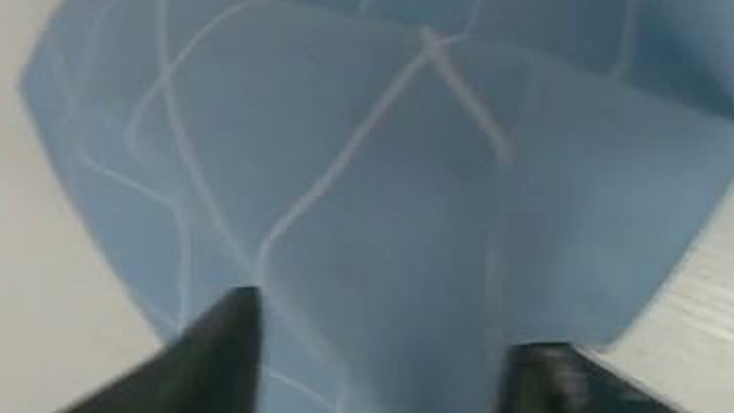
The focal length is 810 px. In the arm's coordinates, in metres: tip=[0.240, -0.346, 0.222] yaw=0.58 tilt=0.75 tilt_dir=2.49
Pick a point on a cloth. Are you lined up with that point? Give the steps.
Cloth: at (477, 112)
Spot straight below the gripper: (514, 156)
Error right in the image ≈ -0.016 m
Error up in the image ≈ 0.018 m
Image right, in the arm's axes = (cos(yaw), sin(yaw)) = (cos(0.58), sin(0.58)) = (0.836, 0.548)
Image up, in the arm's axes = (-sin(yaw), cos(yaw)) = (-0.548, 0.836)
Move = error right × image right + error up × image up = -0.016 × (0.836, 0.548) + 0.018 × (-0.548, 0.836) = (-0.023, 0.006) m
New position = tip + move = (0.240, -0.346) + (-0.023, 0.006) = (0.217, -0.340) m
Distance to move = √((-0.023)² + 0.006²) = 0.024 m
Lined up (within 0.02 m)? 0.024 ≥ 0.02, so no
